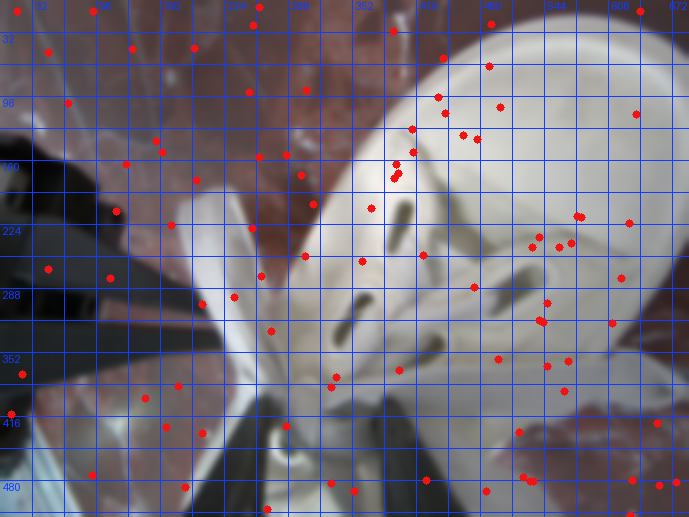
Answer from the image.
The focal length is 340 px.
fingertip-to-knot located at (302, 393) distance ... 0.7 cm
